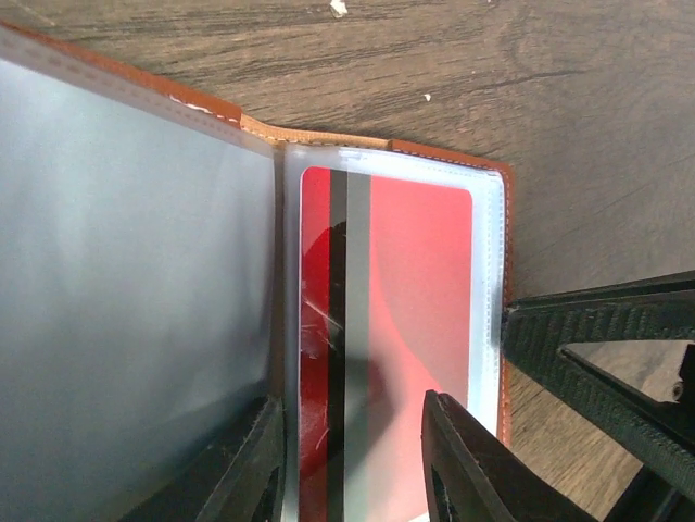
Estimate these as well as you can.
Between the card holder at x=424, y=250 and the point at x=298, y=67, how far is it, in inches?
2.1 inches
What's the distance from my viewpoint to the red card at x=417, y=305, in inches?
4.2 inches
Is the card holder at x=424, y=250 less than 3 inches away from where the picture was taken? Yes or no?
no
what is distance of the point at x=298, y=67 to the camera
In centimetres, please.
10.2 centimetres
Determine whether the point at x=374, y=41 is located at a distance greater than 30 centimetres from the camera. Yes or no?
no
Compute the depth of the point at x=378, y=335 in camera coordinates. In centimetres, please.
10.0 centimetres
